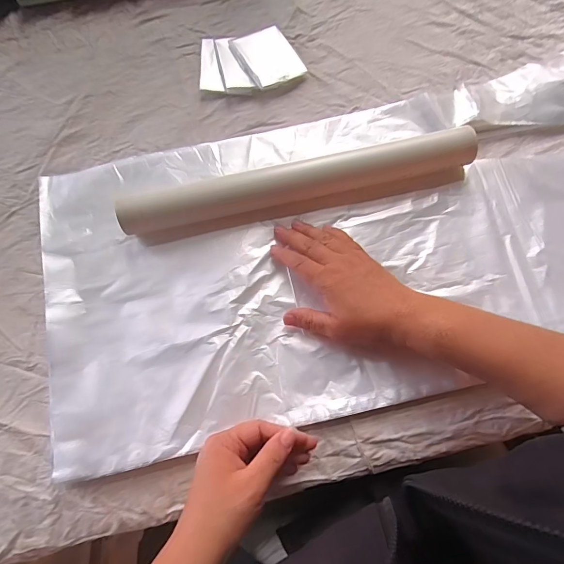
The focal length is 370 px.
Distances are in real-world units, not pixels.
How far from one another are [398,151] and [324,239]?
12.6 cm

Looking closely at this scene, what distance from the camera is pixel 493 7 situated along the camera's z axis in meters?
0.480

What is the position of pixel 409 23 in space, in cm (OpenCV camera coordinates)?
(16.5, -33.3, 47.8)

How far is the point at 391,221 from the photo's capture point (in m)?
0.385

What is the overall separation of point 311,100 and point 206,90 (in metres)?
0.127

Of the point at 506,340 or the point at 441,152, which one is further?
the point at 441,152

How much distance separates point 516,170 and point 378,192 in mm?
146

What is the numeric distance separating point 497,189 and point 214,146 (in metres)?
0.307

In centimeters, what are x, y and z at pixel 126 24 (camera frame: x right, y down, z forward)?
(-20.6, -34.1, 49.1)

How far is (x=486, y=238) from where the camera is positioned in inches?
14.75

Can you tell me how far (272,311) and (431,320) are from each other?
14.5 cm

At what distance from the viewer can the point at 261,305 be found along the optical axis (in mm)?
362

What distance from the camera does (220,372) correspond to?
34.2cm

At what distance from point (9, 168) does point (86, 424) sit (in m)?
0.312

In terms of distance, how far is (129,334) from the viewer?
360 millimetres

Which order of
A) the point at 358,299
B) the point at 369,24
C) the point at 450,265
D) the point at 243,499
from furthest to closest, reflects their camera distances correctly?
the point at 369,24
the point at 450,265
the point at 358,299
the point at 243,499

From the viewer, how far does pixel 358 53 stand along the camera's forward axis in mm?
462

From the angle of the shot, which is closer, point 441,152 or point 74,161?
point 441,152

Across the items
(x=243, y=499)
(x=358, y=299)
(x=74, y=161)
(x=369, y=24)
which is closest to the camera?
(x=243, y=499)

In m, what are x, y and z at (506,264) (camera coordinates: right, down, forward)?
(0.221, -0.017, 0.365)

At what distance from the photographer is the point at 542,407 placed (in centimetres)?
26.5

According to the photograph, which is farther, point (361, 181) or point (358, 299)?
point (361, 181)

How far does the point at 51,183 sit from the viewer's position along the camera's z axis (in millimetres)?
396
